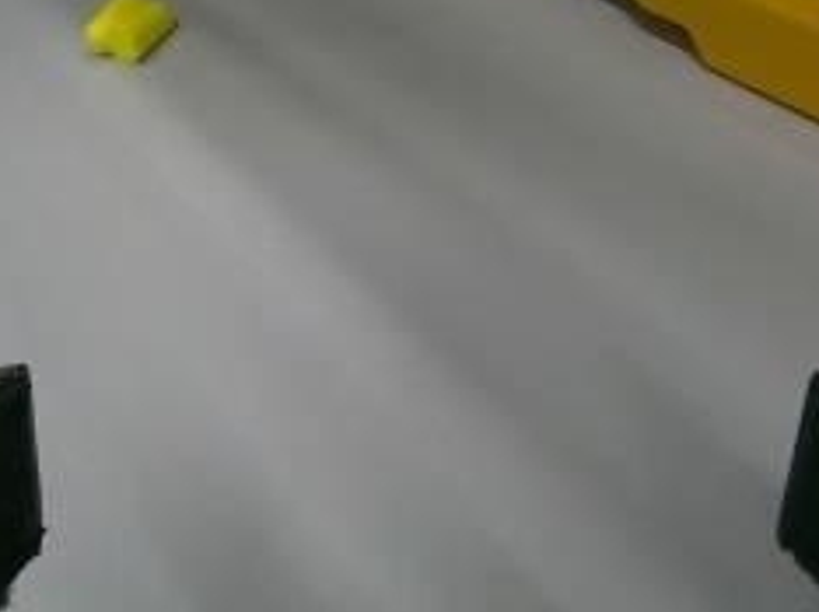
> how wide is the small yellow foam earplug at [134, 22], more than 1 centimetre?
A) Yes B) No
A)
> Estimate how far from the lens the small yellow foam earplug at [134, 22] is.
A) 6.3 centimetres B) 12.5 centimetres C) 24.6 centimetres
C)
